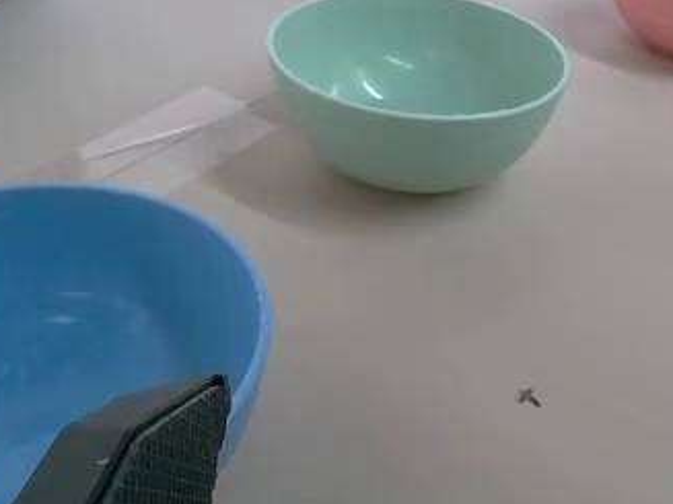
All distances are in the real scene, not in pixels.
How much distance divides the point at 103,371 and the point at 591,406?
0.154 metres

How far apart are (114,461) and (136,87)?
0.374 meters

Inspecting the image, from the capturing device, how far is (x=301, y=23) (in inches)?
15.60

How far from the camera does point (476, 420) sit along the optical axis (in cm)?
24.8

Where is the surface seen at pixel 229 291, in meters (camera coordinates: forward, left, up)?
(0.235, 0.030, -0.011)

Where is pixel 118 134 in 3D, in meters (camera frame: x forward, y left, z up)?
(0.389, 0.098, 0.053)

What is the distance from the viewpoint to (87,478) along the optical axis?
7.1 cm

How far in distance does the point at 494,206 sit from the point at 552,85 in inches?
2.41

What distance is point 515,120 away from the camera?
12.48 inches

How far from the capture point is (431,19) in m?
0.416

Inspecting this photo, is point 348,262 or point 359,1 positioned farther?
point 359,1

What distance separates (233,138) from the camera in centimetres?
38.4

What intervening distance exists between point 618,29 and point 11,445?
0.431 metres

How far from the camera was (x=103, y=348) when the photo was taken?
0.263m

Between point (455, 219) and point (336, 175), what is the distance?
5.7 centimetres

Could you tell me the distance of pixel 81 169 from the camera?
36.4 centimetres

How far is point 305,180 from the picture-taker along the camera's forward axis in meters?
0.355

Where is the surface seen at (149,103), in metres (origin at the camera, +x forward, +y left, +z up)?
(0.412, 0.089, 0.071)

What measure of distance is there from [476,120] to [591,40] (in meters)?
0.222
